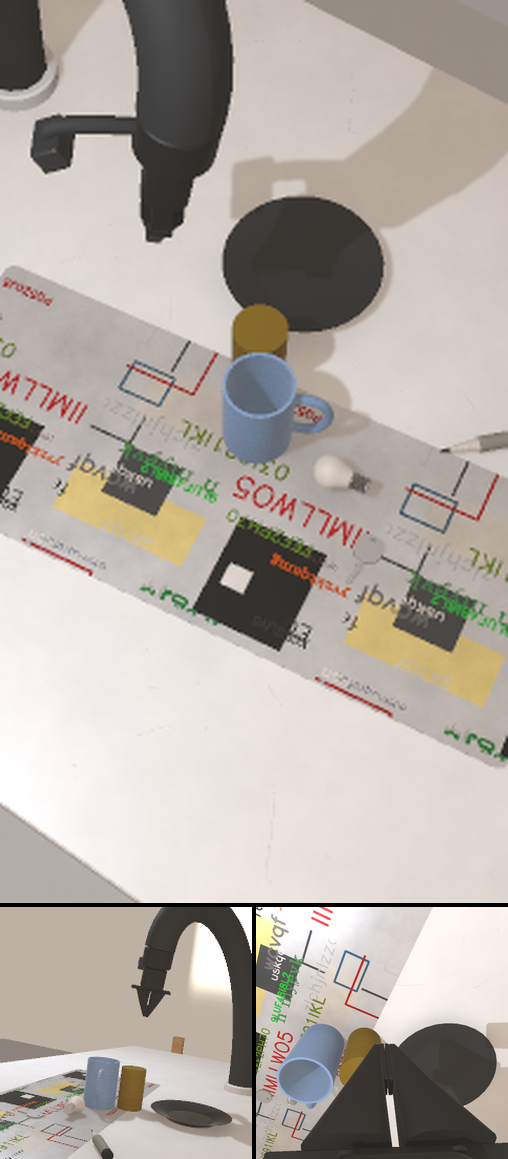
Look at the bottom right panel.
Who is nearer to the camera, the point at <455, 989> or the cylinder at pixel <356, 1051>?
The cylinder at pixel <356, 1051> is in front.
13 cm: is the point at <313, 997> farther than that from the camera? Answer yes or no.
Yes
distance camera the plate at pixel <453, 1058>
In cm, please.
35.3 cm or so.
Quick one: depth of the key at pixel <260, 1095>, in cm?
It's roughly 37.8 cm from the lens.
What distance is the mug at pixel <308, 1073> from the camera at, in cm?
The depth is 31.2 cm.
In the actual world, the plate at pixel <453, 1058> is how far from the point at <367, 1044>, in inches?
Roughly 5.9 in in a straight line.
